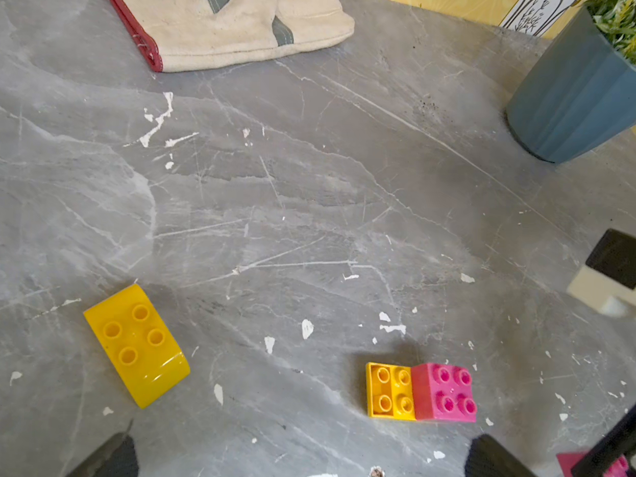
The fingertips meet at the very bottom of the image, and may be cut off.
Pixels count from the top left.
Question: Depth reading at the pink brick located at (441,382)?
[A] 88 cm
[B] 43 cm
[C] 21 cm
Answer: [C]

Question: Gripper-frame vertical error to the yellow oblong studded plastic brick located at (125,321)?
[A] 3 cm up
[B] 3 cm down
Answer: [B]

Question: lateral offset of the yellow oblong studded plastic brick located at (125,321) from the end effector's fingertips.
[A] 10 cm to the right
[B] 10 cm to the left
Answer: [B]

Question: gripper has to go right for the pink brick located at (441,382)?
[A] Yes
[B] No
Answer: [A]

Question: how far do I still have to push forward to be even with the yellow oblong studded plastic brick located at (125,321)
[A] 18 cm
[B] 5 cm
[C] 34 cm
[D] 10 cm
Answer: [D]

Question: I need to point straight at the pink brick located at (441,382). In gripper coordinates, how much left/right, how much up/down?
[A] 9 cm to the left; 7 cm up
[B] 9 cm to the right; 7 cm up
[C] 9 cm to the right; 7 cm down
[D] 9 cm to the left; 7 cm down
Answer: [C]

